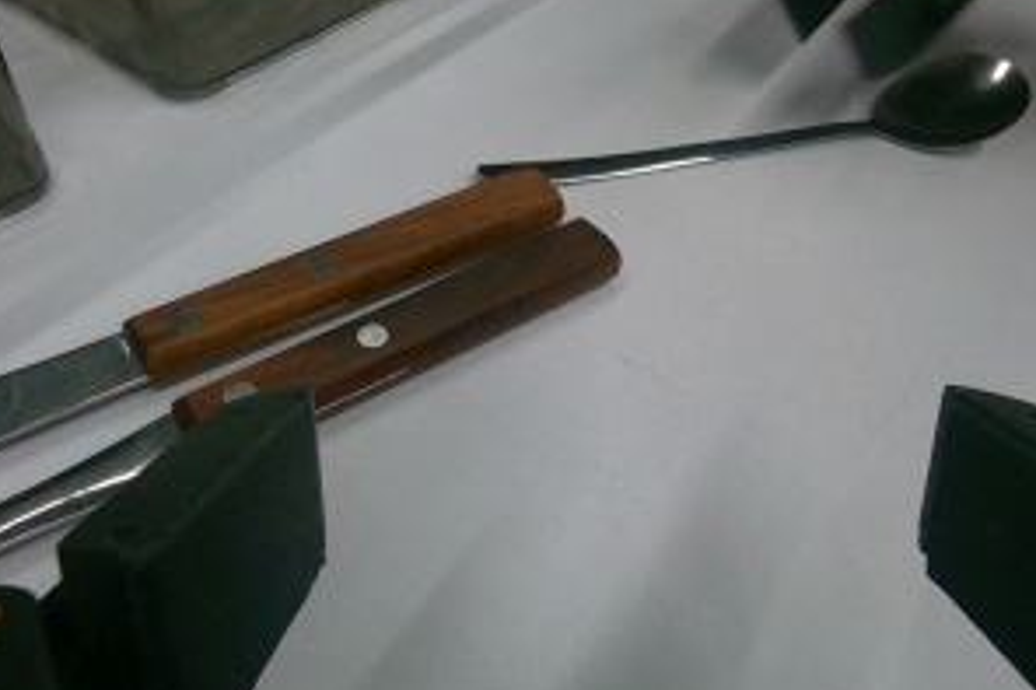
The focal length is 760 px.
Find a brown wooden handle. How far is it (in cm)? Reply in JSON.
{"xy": [411, 246], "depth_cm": 16.6}
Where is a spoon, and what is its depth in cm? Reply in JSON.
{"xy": [953, 103], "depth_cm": 23.3}
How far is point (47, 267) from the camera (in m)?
0.157
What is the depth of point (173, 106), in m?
0.194
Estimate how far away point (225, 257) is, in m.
0.167
